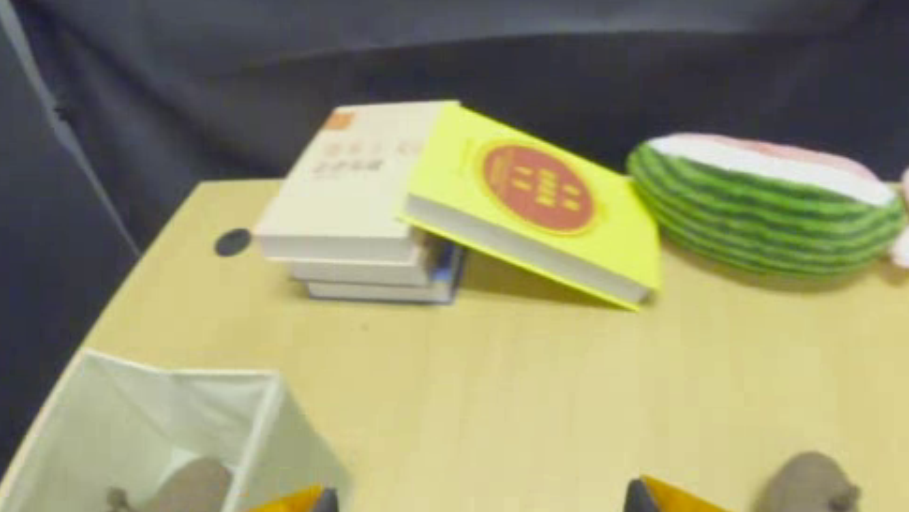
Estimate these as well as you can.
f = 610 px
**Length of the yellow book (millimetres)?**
about 264 mm

